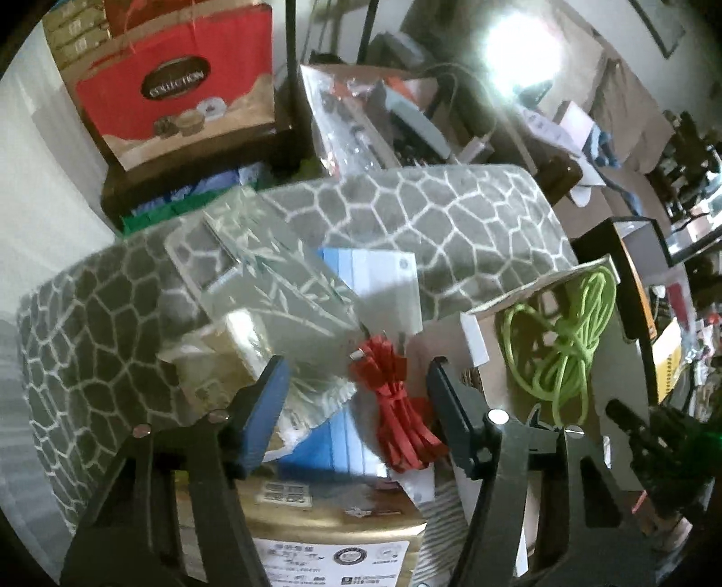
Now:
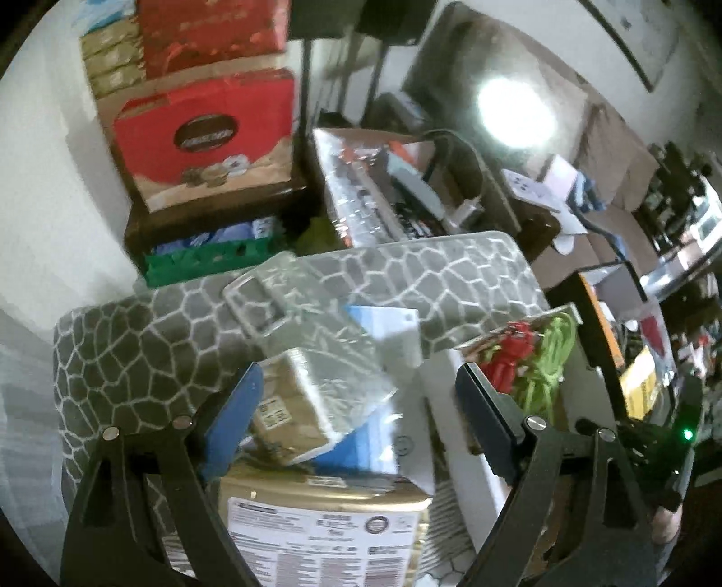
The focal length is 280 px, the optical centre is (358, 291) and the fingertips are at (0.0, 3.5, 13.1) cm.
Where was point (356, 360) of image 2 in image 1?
[328, 324]
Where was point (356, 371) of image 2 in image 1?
[328, 339]
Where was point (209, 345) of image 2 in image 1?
[150, 310]
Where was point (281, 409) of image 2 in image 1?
[221, 396]
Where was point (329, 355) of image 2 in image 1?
[292, 318]
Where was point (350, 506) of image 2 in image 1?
[315, 534]
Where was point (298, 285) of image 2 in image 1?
[255, 225]
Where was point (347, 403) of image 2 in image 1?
[316, 384]
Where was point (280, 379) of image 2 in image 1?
[220, 354]
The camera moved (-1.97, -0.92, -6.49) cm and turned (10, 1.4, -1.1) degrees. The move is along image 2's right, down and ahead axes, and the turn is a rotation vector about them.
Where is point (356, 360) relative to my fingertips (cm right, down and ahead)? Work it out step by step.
In image 1: (328, 324)
Lens distortion: small
With the camera's turn undone = (328, 324) rotated by (-10, -1.4, 1.1) degrees = (319, 375)
Disparity in x = 319 − 356 = -37 px
Pixels from centre = 319 − 358 = -39 px
Depth = (focal length × move right − pixels from centre × move ahead) / disparity = (280 × (-1.97) − (-39) × (-6.49)) / (-37) = (-551.6 − 253.11) / (-37) = -804.71 / (-37) = 21.7 cm
Right of the camera = (x − centre x) × depth / focal length = (356 − 358) × 21.7 / 280 = -0.2 cm
Down from the camera = (y − centre y) × depth / focal length = (360 − 291) × 21.7 / 280 = 5.3 cm
From the fingertips = (right, down, depth) − fingertips = (-0.2, 5.3, 21.7) − (0.0, 3.5, 13.1) = (-0.2, 1.8, 8.6) cm
Between the fingers? no
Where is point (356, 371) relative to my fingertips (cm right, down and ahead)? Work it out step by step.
In image 1: (328, 339)
Lens distortion: small
With the camera's turn undone = (328, 339) rotated by (-10, -1.4, 1.1) degrees = (318, 391)
Disparity in x = 318 − 356 = -38 px
Pixels from centre = 318 − 358 = -40 px
Depth = (focal length × move right − pixels from centre × move ahead) / disparity = (280 × (-1.97) − (-40) × (-6.49)) / (-38) = (-551.6 − 259.6) / (-38) = -811.2 / (-38) = 21.3 cm
Right of the camera ≈ -0.2 cm
Down from the camera ≈ 6.3 cm
From the fingertips = (right, down, depth) − fingertips = (-0.2, 6.3, 21.3) − (0.0, 3.5, 13.1) = (-0.2, 2.8, 8.2) cm
Between the fingers? no
